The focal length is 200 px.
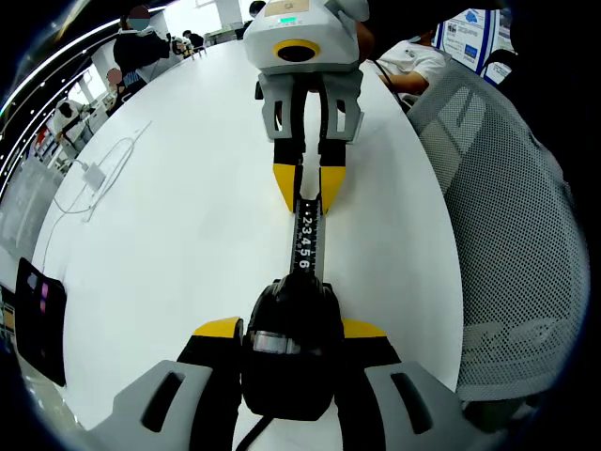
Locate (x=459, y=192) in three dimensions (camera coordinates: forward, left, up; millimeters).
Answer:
(199, -224, 51)

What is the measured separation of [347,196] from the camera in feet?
0.666

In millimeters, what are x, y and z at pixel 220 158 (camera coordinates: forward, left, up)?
(248, 103, 98)

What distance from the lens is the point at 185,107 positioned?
0.364 metres

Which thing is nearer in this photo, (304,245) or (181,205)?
(304,245)

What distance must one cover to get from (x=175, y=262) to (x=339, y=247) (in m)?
0.169

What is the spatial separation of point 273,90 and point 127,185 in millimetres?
306

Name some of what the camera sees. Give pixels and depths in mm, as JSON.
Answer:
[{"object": "tape measure", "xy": [289, 361], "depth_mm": 68}]

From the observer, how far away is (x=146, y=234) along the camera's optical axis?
0.201 meters

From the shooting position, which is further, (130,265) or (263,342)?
(130,265)

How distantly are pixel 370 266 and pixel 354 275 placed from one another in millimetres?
18

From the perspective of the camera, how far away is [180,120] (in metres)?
0.330

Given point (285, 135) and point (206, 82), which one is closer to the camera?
point (285, 135)

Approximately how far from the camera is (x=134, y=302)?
0.528 ft

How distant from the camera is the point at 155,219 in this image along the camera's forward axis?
0.691 ft

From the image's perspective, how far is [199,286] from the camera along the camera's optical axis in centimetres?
16.9

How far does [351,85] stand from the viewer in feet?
0.403

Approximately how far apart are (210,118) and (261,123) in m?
0.118
